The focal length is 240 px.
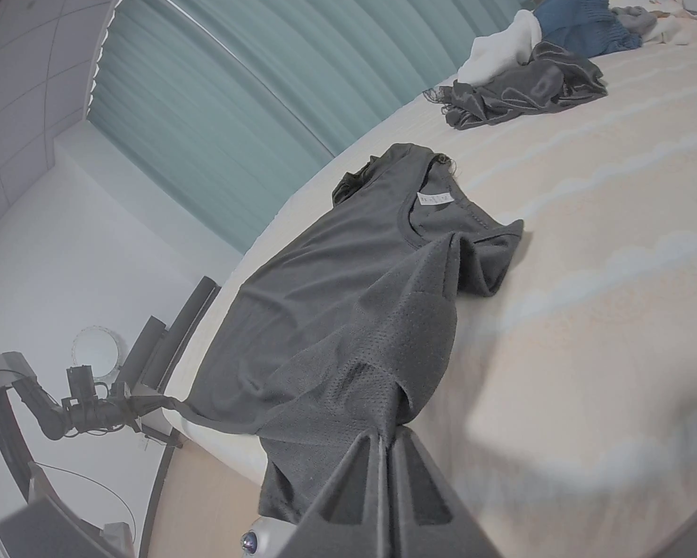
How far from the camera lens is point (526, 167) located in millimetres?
160

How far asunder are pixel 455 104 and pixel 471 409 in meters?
0.40

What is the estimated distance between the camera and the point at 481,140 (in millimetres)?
246

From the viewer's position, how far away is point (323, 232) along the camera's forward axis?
38.4 centimetres

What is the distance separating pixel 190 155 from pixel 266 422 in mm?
2439

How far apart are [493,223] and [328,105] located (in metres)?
1.76

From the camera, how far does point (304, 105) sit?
1510mm

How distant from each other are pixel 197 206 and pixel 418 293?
2.77 meters

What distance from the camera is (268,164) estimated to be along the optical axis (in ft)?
6.21

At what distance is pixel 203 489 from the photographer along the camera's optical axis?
101.8cm

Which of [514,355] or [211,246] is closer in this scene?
[514,355]

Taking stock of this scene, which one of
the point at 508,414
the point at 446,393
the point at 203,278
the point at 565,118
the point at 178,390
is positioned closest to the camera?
the point at 508,414

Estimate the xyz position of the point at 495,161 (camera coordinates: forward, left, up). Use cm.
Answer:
(19.8, -13.7, 11.7)

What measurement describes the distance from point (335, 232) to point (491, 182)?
0.717 ft

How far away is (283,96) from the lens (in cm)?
148.0

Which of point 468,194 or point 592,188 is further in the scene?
point 468,194

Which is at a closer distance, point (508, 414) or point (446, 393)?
point (508, 414)

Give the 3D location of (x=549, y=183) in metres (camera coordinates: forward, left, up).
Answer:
(0.132, -0.137, 0.071)

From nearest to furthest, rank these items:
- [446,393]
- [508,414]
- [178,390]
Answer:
[508,414] < [446,393] < [178,390]

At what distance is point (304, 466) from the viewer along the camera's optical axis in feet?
0.44

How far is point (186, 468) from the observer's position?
4.378 ft

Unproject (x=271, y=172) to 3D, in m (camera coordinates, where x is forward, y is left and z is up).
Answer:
(1.942, 0.647, 0.879)

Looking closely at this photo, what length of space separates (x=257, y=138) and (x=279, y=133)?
19.4 centimetres
